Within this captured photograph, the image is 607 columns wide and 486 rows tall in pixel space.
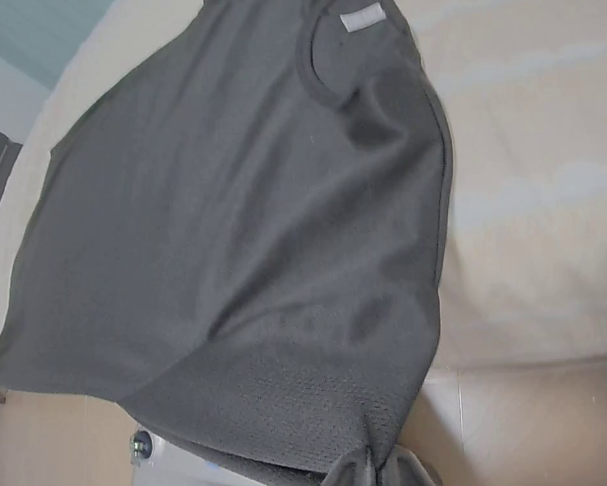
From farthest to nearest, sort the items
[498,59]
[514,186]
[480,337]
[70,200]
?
[70,200] > [480,337] > [498,59] > [514,186]

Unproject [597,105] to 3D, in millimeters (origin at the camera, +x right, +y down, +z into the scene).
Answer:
(138, -72, 120)

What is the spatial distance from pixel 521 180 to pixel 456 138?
41mm

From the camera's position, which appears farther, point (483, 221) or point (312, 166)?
point (312, 166)

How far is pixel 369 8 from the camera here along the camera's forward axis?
234 millimetres

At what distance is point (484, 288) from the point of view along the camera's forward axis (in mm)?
149

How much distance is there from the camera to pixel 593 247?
117mm

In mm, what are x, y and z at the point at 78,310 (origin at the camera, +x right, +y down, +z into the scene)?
(-242, 65, 328)

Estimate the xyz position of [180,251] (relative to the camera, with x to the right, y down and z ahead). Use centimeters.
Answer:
(-9.4, 0.5, 25.6)

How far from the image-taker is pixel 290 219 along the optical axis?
19.2 centimetres

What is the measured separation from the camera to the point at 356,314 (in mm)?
149

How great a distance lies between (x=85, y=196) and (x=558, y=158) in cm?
47.9

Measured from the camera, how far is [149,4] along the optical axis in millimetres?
664

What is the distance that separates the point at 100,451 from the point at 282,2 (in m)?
1.248

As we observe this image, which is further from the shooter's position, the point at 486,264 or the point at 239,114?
the point at 239,114

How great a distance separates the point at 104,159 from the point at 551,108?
1.492 feet

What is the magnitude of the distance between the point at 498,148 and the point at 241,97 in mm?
208

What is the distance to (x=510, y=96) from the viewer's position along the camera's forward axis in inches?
5.81

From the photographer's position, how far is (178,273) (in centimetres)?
25.0

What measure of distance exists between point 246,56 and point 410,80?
178 millimetres

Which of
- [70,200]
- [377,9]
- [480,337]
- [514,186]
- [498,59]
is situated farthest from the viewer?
[70,200]

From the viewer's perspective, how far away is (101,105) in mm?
477

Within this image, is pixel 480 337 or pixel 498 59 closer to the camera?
pixel 498 59
